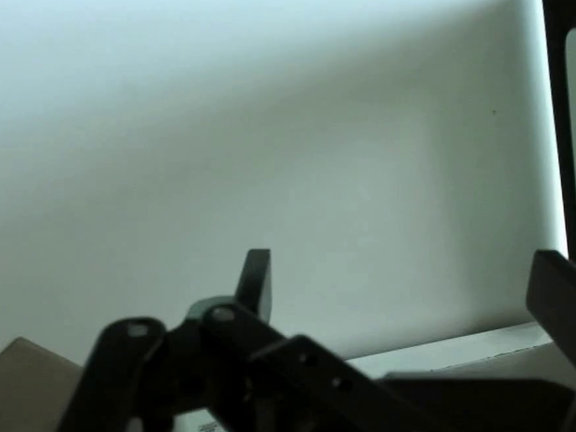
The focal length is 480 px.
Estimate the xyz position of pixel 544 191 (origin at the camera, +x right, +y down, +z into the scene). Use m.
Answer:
(0.286, -0.027, 0.523)

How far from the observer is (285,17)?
36.3 cm

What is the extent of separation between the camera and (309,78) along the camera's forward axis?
15.28 inches

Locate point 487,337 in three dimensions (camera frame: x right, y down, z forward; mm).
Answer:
(251, 153, 593)

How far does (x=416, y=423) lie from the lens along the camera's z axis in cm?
7.2

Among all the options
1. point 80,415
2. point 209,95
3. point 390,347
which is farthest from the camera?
point 390,347

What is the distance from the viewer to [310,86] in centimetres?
39.1

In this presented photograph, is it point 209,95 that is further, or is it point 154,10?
point 209,95

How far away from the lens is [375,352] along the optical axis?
0.55 m

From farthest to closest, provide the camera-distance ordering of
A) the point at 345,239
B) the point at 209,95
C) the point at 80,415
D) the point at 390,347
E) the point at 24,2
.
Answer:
the point at 390,347, the point at 345,239, the point at 209,95, the point at 24,2, the point at 80,415

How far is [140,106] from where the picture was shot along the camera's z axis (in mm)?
357

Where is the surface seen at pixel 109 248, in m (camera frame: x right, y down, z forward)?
(-0.144, 0.027, 0.396)

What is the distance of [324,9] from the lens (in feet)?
1.21

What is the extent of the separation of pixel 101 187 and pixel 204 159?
8.0cm

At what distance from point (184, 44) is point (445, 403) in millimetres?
322

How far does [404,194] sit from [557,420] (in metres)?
0.39

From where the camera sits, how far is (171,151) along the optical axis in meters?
0.38

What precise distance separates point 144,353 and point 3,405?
39.8 cm

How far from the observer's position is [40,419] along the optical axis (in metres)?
0.43

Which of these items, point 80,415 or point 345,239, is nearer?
point 80,415

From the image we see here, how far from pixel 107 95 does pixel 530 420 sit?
1.106ft

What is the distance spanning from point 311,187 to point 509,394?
34.7 cm

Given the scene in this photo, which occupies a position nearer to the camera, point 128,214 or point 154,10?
point 154,10
